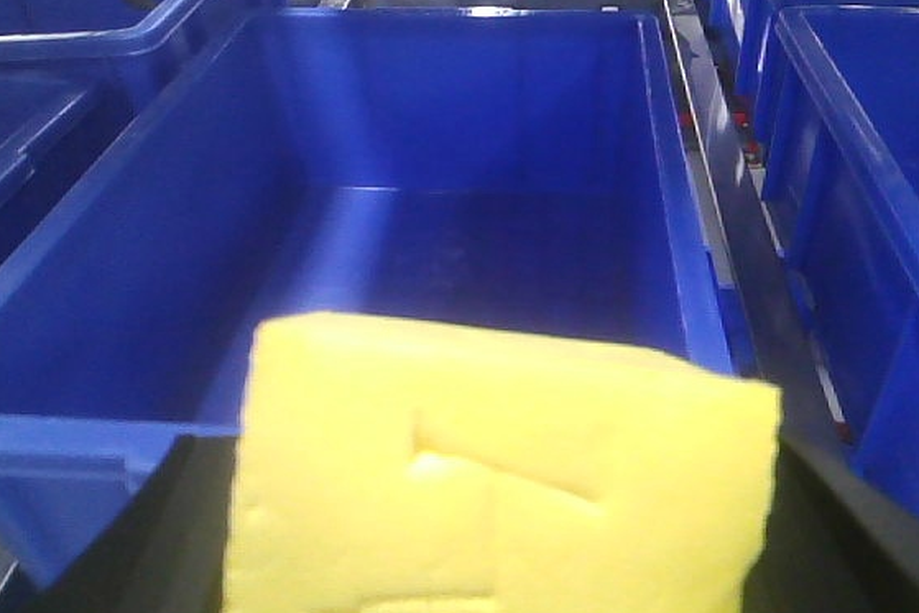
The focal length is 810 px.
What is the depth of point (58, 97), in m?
0.59
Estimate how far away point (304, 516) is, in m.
0.08
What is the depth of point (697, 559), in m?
0.08
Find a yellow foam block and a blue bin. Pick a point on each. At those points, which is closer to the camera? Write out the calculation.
Yellow foam block: pixel (472, 506), depth ≈ 7.9 cm
Blue bin: pixel (457, 168), depth ≈ 74.2 cm
Compare the depths: 7.9 < 74.2
Answer: yellow foam block
